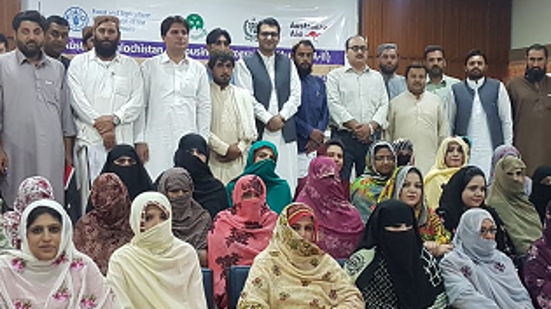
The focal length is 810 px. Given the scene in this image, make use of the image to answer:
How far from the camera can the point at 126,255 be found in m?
3.35

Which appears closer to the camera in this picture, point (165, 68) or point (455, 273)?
point (455, 273)

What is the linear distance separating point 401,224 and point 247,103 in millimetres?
2179

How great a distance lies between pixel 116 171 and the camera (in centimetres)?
429

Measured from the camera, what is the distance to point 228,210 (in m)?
4.21

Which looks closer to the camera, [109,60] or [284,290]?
[284,290]

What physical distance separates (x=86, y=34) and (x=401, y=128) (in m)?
2.41

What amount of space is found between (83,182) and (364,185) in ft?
5.53

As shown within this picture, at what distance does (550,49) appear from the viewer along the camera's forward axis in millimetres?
8576

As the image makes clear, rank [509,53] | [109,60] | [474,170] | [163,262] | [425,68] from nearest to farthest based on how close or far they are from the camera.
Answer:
1. [163,262]
2. [474,170]
3. [109,60]
4. [425,68]
5. [509,53]

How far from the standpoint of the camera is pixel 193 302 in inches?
131

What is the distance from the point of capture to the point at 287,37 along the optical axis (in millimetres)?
7935

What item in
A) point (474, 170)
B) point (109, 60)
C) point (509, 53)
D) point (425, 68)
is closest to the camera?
point (474, 170)

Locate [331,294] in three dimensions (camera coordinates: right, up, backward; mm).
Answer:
(239, -595, -3430)

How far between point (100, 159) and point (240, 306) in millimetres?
2067

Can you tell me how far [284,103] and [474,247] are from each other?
2.39 m

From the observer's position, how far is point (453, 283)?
3531 mm

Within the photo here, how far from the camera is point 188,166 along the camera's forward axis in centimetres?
471

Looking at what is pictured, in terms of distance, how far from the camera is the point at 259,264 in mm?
3404

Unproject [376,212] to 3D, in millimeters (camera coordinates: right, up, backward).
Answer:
(454, -258, -3596)

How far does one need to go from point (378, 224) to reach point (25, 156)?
228 centimetres

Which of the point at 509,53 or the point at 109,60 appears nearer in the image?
the point at 109,60

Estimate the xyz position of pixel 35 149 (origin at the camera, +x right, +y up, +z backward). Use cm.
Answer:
(-137, 3, -484)
